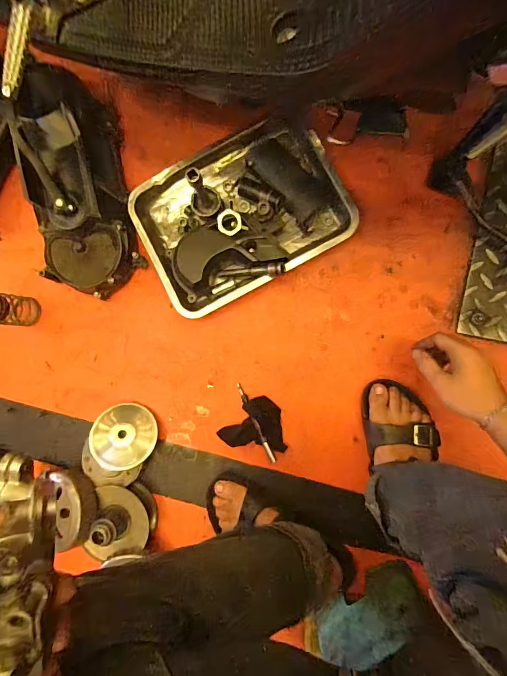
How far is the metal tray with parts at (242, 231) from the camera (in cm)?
60.6
